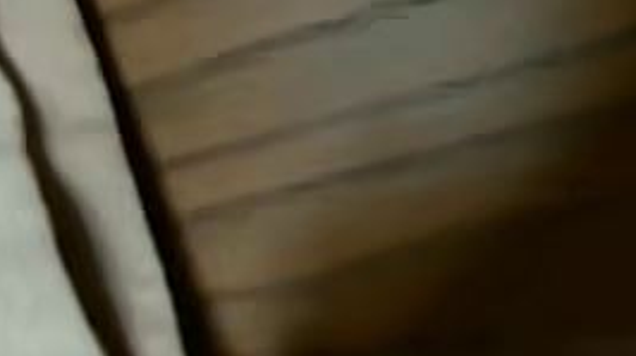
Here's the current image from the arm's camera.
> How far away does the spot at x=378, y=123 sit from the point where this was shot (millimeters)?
~94mm
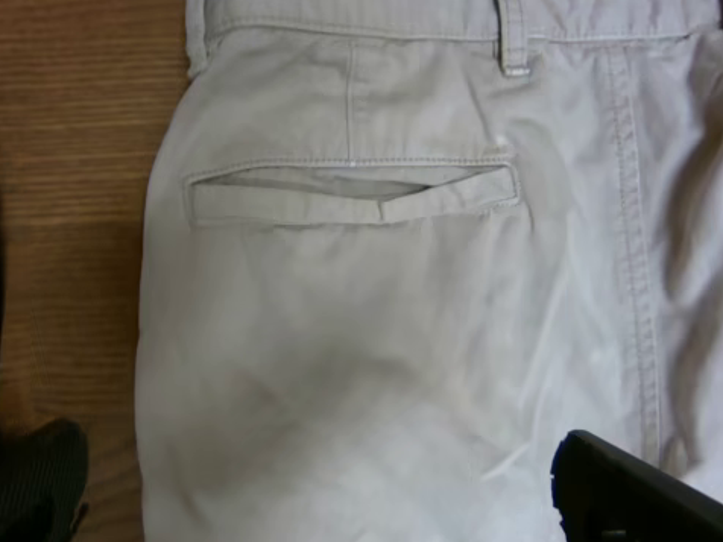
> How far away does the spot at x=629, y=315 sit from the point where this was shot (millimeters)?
~259mm
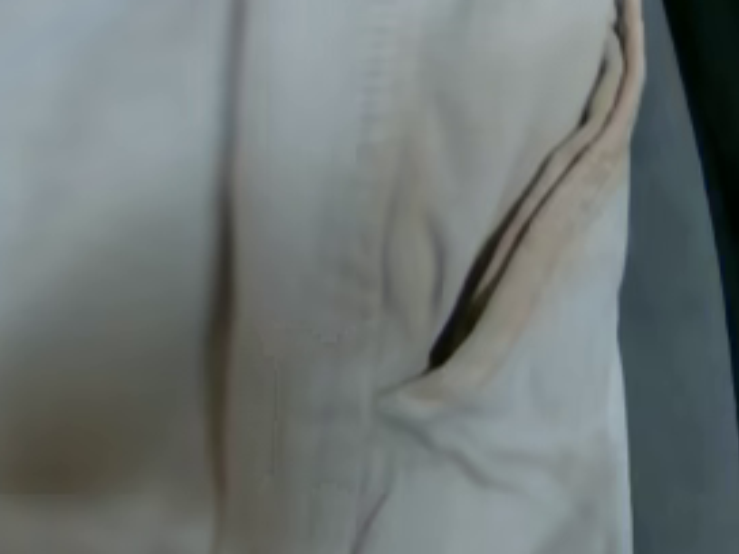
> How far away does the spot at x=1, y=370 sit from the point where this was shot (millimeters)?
~157mm
